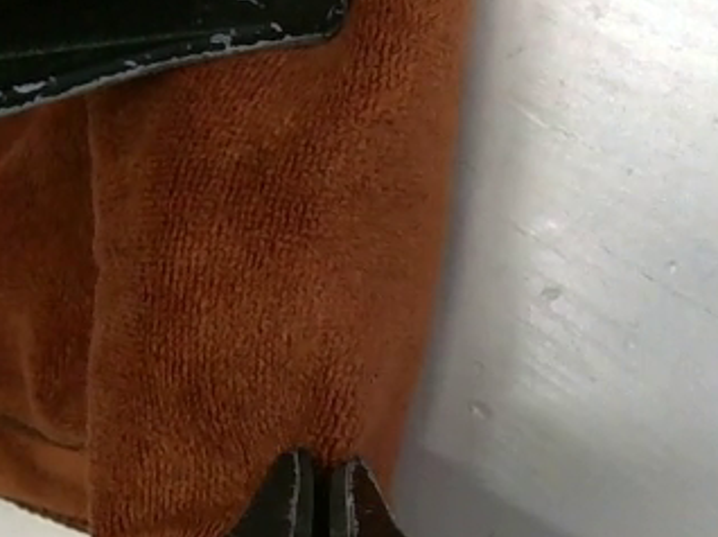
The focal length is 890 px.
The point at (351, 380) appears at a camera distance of 14.2 cm.
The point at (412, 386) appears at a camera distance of 15.7 cm.
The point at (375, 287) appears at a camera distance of 14.7 cm.
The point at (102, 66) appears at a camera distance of 13.4 cm.
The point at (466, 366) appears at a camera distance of 16.6 cm.
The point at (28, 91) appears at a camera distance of 13.0 cm.
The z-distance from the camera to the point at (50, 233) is 18.0 cm.
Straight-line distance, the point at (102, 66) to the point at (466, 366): 8.2 cm.
